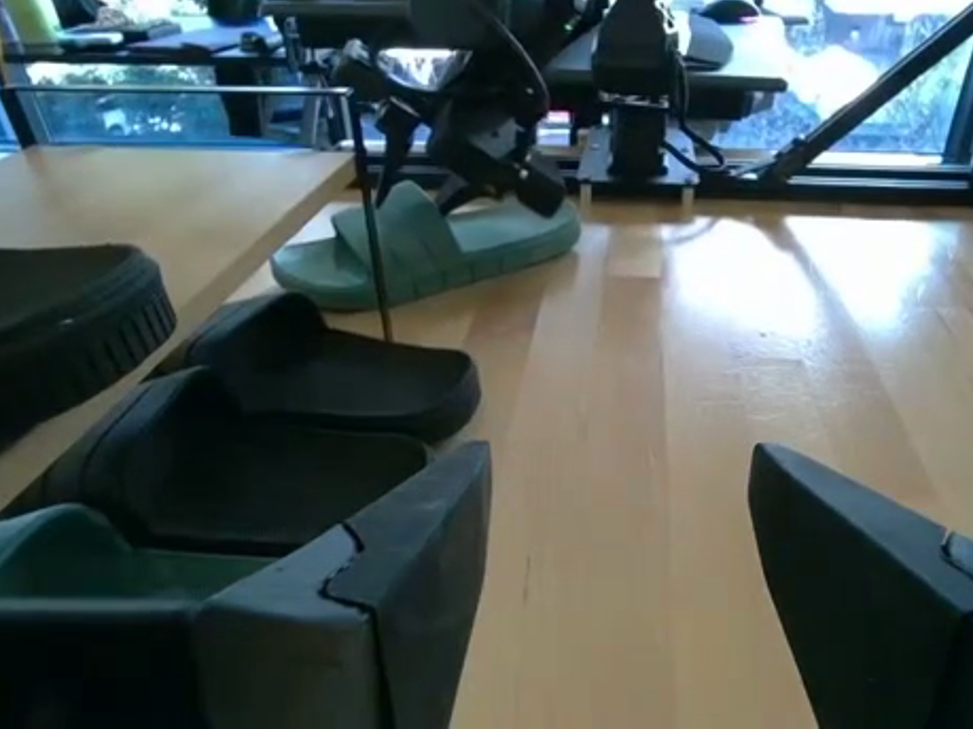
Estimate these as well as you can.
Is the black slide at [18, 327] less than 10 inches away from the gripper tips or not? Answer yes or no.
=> Yes
